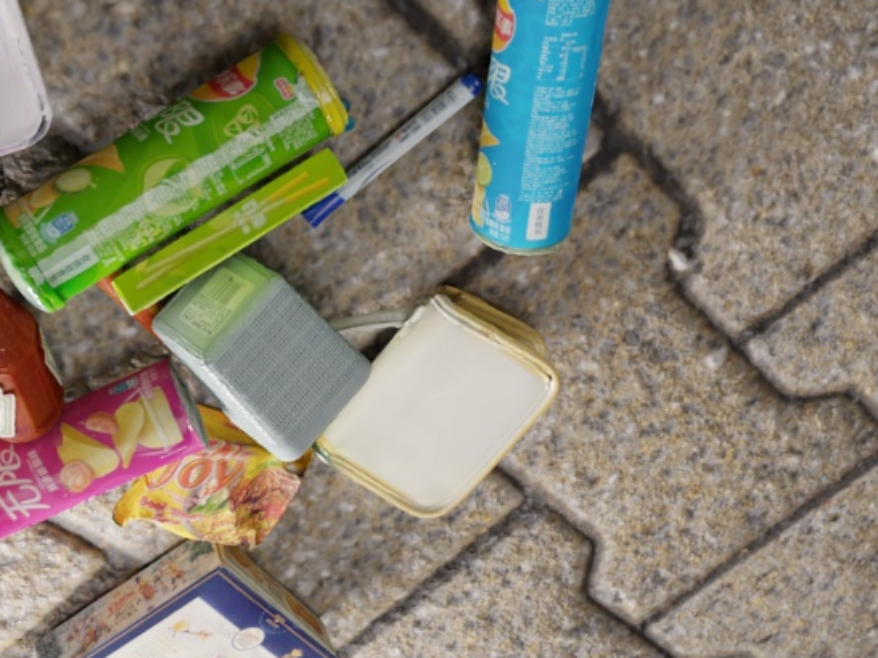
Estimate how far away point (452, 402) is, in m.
1.05
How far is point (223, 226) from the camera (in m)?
0.91
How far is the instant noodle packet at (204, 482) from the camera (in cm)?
109.5
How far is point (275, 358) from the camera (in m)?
0.94
